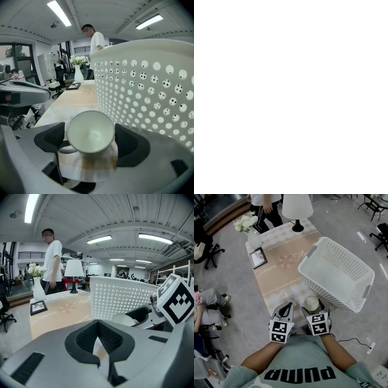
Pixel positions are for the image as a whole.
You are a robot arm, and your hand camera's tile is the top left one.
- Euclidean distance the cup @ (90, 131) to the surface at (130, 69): 0.11m
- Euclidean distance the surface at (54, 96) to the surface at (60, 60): 2.50m
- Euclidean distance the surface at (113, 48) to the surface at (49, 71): 2.95m
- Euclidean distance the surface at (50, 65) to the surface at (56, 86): 1.30m
